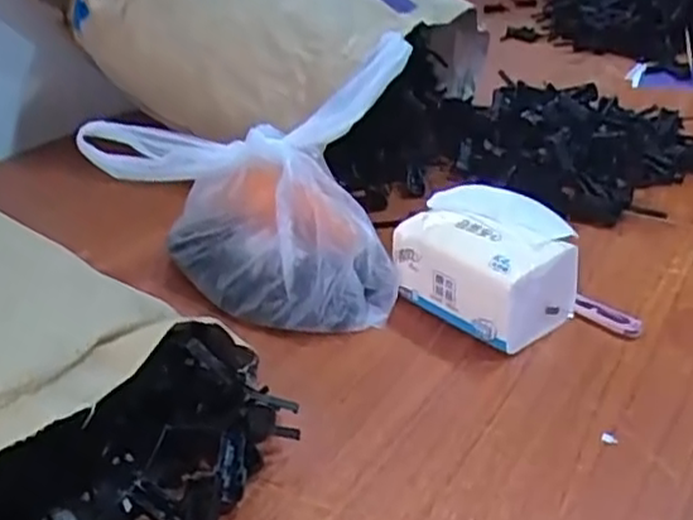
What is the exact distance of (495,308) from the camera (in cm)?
55.8

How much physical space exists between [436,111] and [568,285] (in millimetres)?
383

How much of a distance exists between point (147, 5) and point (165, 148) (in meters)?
0.263

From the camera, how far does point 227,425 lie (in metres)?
0.484

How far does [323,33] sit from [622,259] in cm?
39.3

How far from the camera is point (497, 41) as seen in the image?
1.440m

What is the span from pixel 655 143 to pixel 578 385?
42.7cm

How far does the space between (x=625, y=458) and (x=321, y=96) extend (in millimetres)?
482

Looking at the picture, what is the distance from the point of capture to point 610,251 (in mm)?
701

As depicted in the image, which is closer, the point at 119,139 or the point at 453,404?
the point at 453,404

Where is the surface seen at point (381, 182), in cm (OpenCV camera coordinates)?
(4.0, -8.8, 83.6)

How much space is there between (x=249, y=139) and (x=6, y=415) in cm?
32.3

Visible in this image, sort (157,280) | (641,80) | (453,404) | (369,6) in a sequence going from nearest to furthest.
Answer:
(453,404), (157,280), (369,6), (641,80)

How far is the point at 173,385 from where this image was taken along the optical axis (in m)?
0.510

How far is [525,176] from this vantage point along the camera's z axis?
82.4cm

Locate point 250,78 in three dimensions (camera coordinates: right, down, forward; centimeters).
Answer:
(-10.4, -19.7, 80.2)

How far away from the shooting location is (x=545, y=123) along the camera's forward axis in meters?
0.843

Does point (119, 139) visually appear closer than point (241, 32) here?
Yes

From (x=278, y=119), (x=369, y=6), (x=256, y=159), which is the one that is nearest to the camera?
(x=256, y=159)

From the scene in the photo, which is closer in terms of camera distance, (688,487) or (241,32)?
(688,487)

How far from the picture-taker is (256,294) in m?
0.630

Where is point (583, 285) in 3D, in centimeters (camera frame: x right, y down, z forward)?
(21.4, 2.3, 66.6)

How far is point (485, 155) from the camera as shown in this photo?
0.847m
